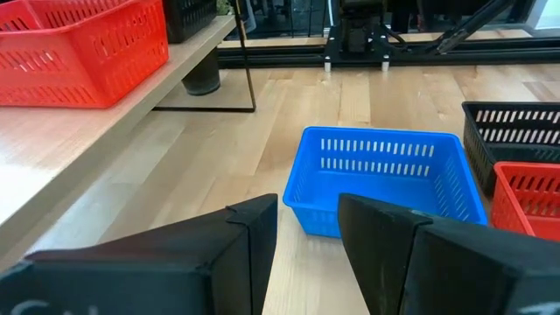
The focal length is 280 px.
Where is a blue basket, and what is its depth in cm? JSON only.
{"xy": [384, 178], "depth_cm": 32.3}
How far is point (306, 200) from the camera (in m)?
0.30
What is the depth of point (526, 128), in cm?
32.8
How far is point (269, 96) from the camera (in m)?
0.51
